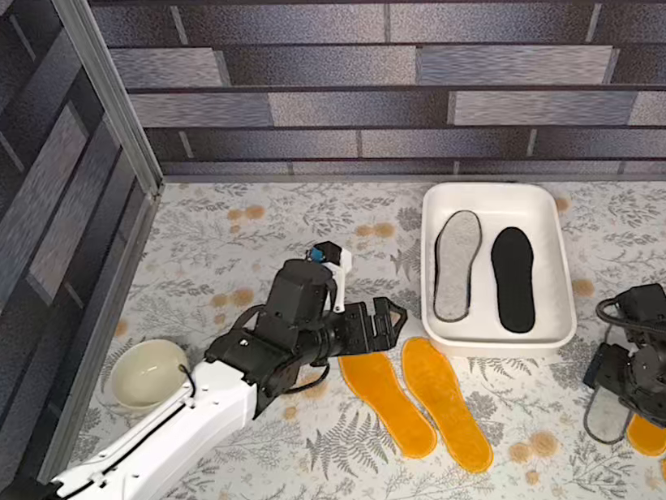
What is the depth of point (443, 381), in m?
0.943
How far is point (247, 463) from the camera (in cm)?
86.9
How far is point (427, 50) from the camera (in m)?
1.054
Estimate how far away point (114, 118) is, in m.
1.113
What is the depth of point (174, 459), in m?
0.491
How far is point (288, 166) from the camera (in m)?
1.253
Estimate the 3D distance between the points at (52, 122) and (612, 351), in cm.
92.1
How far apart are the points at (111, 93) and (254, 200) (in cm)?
32.2
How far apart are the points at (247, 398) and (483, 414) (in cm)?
46.8
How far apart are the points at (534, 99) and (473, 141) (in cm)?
14.9
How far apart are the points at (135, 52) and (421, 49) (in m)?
0.509
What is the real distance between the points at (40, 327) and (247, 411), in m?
0.524
